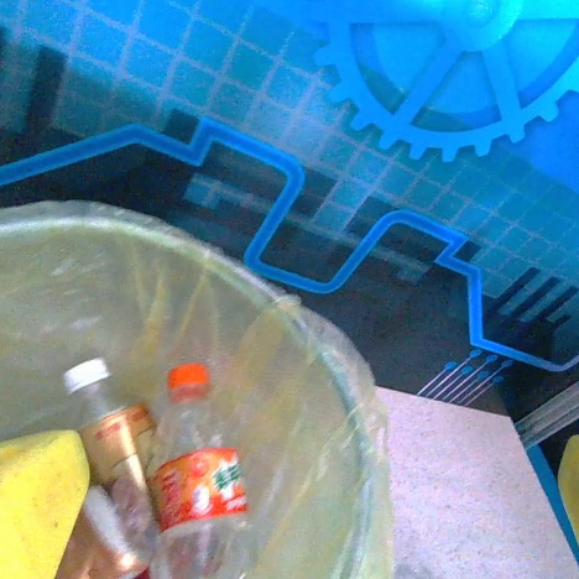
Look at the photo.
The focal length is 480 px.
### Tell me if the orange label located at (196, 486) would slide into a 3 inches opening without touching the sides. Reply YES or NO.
YES

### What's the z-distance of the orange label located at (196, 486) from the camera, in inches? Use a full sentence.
From where the picture was taken, the orange label located at (196, 486) is about 12.0 inches away.

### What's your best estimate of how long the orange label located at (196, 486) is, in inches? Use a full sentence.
The longest measurement of the orange label located at (196, 486) is around 2.3 inches.

